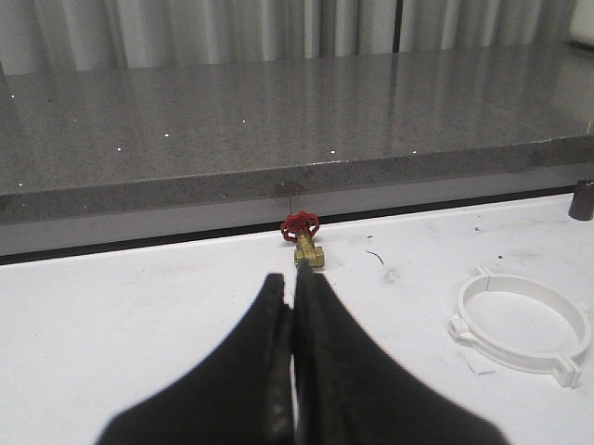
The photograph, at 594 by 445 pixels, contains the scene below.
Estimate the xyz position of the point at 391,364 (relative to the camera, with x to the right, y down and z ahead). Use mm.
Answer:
(16, 28, 77)

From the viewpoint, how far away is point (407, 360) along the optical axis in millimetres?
430

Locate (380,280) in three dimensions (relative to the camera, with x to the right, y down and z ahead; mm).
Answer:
(97, 92, 533)

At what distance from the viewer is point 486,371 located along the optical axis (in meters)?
0.417

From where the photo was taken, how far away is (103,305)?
0.507 metres

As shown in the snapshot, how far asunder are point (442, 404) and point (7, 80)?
118.4 cm

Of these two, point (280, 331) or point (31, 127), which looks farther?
point (31, 127)

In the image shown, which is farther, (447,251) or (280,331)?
(447,251)

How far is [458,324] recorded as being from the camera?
44.7 cm

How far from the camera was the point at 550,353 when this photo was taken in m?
0.411

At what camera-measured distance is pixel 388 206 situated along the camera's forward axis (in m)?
0.657

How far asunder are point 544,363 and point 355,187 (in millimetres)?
308

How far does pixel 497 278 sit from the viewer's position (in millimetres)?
508

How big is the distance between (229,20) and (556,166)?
32.03 inches

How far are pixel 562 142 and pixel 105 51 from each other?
974 millimetres

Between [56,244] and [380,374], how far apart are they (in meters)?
0.607

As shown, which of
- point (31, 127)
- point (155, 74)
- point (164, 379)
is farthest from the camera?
point (155, 74)

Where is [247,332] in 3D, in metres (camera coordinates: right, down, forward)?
(-0.010, 0.026, 0.091)

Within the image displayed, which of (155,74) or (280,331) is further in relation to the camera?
(155,74)

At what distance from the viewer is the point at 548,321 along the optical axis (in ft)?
1.543

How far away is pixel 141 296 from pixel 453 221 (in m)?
0.422

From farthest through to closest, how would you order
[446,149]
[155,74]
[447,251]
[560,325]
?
[155,74] > [446,149] > [447,251] > [560,325]

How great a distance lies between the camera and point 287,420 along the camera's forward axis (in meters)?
0.069
